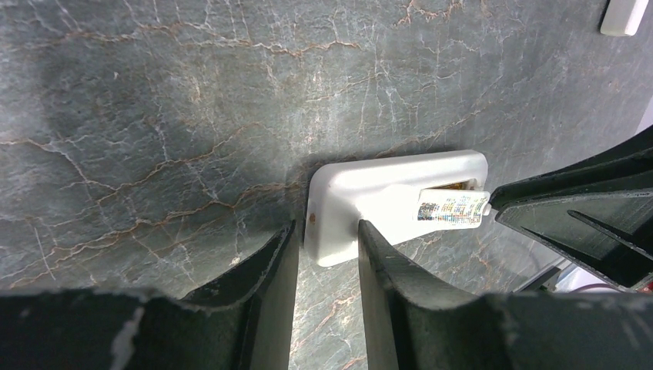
From where the picture was taken, the point at <360, 122> is about 15.7 centimetres away.
The distance from the camera to the point at <376, 49> is 14.7 centimetres.
The point at <30, 83> is at a depth of 8.3 centimetres.
Between the point at <410, 186> and the point at <514, 55>, the lens is nearest to the point at <410, 186>.
